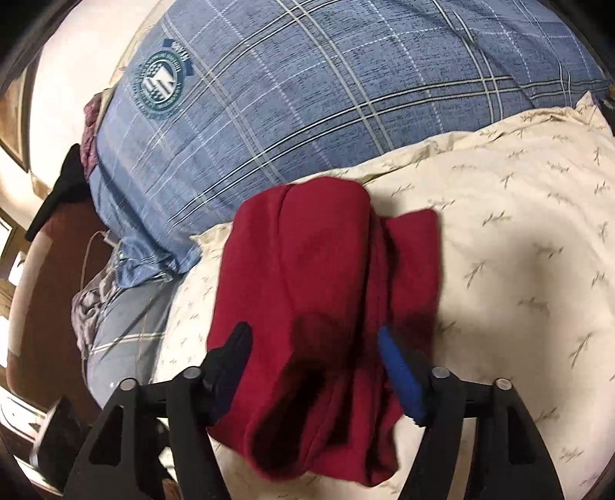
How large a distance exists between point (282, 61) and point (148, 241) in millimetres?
520

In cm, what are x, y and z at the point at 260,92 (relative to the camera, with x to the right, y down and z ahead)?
(-6.6, -22.0, 24.5)

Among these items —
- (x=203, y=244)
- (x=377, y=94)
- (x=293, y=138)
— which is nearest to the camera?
(x=377, y=94)

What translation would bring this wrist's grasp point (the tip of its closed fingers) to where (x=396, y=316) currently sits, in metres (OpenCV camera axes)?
(0.057, 0.001, 0.023)

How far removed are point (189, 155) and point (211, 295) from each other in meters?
0.239

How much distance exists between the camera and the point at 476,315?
127 mm

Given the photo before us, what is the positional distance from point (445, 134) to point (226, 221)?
0.379m

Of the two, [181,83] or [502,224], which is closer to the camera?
[502,224]

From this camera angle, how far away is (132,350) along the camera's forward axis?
0.432 metres

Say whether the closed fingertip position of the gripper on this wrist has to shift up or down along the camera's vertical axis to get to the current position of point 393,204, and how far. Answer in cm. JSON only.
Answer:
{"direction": "up", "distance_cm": 9.6}

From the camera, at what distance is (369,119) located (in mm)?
235

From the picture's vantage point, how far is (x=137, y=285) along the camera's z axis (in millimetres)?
519

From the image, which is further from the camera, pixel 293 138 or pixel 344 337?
pixel 293 138

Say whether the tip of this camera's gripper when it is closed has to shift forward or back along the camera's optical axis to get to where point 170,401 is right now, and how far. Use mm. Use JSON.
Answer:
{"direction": "back", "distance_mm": 73}

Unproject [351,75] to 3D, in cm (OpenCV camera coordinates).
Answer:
(4.6, -21.2, 20.4)

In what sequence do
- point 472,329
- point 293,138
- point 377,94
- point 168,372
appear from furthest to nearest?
1. point 168,372
2. point 293,138
3. point 377,94
4. point 472,329

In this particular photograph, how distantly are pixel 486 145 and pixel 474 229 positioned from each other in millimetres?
126

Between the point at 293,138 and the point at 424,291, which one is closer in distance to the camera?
the point at 424,291

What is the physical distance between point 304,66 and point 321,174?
147mm

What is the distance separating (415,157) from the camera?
234mm

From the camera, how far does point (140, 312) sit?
48.6cm

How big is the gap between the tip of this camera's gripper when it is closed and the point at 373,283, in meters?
0.055

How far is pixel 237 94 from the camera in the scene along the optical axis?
251mm

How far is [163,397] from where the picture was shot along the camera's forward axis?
0.062 metres

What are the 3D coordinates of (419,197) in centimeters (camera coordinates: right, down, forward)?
(10.6, -6.3, 20.8)

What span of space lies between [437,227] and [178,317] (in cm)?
45.3

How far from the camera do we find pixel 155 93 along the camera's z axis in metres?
0.260
